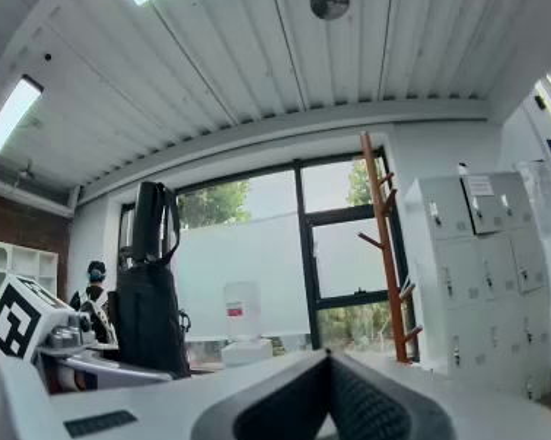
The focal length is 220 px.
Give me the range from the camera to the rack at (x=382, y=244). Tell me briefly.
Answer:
The rack at (x=382, y=244) sits about 0.60 meters away.
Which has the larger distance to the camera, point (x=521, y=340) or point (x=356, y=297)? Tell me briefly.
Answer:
The farther one is point (x=356, y=297).
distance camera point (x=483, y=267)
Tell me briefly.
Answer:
The camera is 0.97 meters from point (x=483, y=267).
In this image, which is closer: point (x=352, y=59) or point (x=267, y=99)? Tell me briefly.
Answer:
point (x=352, y=59)
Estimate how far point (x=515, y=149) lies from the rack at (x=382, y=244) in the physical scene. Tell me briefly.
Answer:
Estimated: 2.58 meters.
